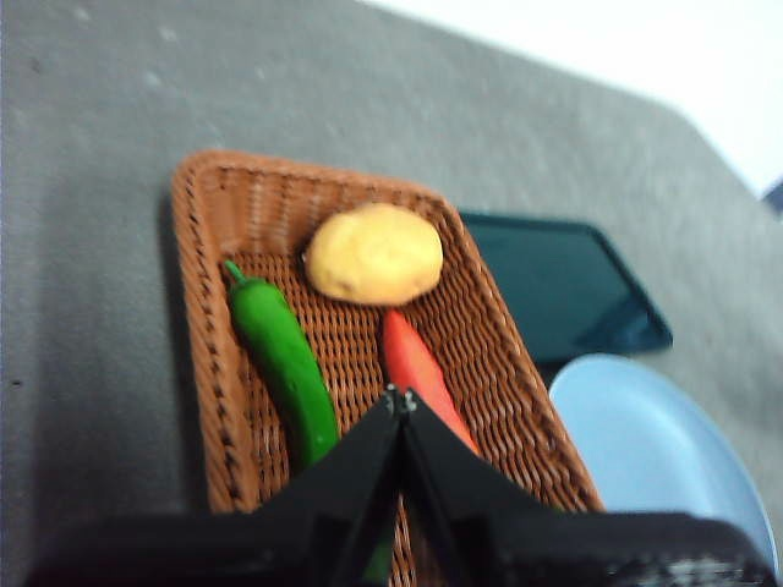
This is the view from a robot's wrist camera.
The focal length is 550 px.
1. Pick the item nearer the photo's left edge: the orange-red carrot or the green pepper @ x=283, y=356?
the green pepper
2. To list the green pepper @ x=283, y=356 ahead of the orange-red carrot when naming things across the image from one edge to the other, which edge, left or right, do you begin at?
left
